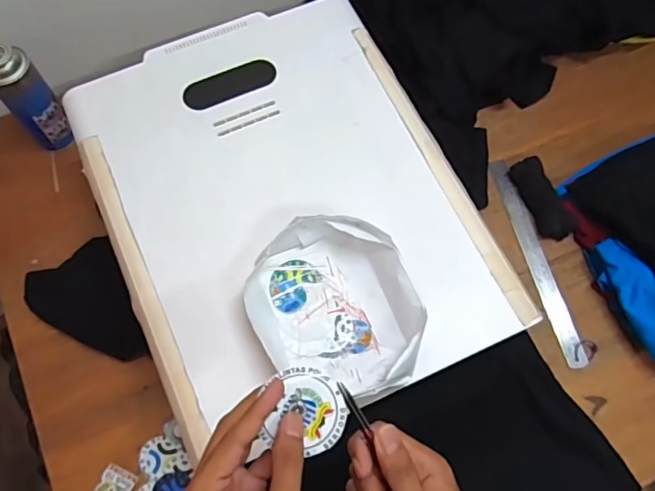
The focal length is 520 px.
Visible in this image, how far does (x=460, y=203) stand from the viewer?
2.020 ft

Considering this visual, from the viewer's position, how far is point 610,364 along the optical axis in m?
0.723

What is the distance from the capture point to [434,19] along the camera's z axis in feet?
2.614

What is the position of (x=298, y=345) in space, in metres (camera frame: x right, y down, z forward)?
(-0.031, 0.105, 0.540)

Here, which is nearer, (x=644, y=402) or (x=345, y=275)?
(x=345, y=275)

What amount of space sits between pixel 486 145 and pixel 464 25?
7.10 inches

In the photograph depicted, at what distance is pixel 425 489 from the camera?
35.5 cm

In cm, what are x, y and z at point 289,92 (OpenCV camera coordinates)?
(-5.0, -19.3, 65.4)

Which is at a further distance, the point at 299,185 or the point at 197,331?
the point at 299,185

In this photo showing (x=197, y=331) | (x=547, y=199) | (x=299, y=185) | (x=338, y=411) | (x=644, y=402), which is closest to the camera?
(x=338, y=411)

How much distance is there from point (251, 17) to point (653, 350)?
2.271ft

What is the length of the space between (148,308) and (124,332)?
171mm

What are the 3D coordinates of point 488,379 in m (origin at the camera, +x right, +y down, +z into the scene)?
(0.204, 0.172, 0.670)

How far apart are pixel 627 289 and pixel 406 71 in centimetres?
44.3

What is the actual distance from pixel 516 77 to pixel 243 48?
43.5 cm

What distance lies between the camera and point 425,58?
0.804 metres

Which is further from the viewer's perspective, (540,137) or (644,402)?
(540,137)

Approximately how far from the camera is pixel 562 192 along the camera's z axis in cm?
78.8

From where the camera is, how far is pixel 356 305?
559mm

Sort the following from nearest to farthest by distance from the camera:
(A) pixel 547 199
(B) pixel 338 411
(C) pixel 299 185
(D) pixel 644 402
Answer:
(B) pixel 338 411
(C) pixel 299 185
(D) pixel 644 402
(A) pixel 547 199

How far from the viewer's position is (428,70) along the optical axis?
0.806m

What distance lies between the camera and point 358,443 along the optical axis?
1.213 ft

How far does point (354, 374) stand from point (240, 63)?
418 mm
